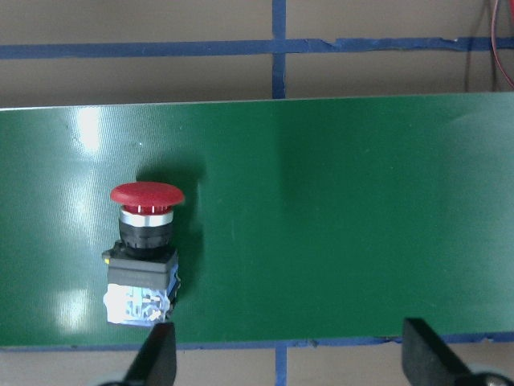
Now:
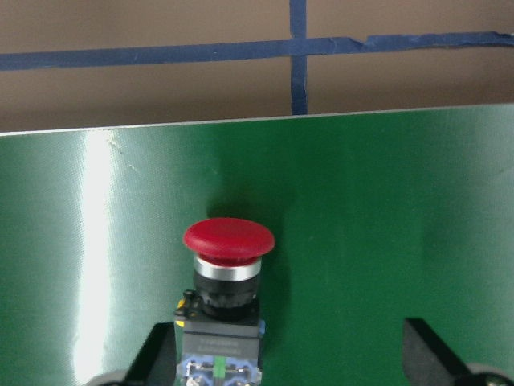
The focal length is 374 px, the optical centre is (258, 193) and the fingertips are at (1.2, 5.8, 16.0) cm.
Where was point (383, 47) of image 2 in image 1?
[349, 48]
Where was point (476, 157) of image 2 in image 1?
[407, 136]
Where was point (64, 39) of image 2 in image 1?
[83, 34]
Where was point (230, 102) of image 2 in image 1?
[220, 90]
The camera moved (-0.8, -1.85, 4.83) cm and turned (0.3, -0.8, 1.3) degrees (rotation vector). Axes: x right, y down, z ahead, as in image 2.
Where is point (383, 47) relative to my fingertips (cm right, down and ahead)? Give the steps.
In image 1: (349, 48)
Lens distortion: small
Corrected for the turn = (349, 48) rotated by (-0.3, 0.8, -1.3) degrees = (351, 48)
Parallax in x = 351 - 383 = -32 px
Pixels from centre = 351 - 258 = 93 px
Depth = (focal length · move right - pixels from centre · move ahead) / parallax = (374 · (-0.8) - 93 · 4.83) / (-32) = (-299.2 - 449.19) / (-32) = -748.39 / (-32) = 23.4 cm
Right of the camera = (x - centre x) · depth / focal length = (383 - 258) · 23.4 / 374 = 7.8 cm
Down from the camera = (y - centre y) · depth / focal length = (47 - 193) · 23.4 / 374 = -9.1 cm
Offset = (right, down, depth) - fingertips = (7.8, -9.1, 23.4) - (1.2, 5.8, 16.0) = (6.6, -14.9, 7.4) cm
Would closing now pinch that exact spot? no
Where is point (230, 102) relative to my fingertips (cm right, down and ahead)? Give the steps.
In image 1: (220, 90)
Lens distortion: small
Corrected for the turn = (220, 90) rotated by (-0.3, 0.8, -1.3) degrees = (223, 93)
Parallax in y = 93 - 102 = -9 px, too small to triangulate
Depth ≈ 23.6 cm
Right of the camera = (x - centre x) · depth / focal length = (230 - 258) · 23.6 / 374 = -1.8 cm
Down from the camera = (y - centre y) · depth / focal length = (102 - 193) · 23.6 / 374 = -5.7 cm
Offset = (right, down, depth) - fingertips = (-1.8, -5.7, 23.6) - (1.2, 5.8, 16.0) = (-3.0, -11.5, 7.6) cm
Would closing now pinch that exact spot? no
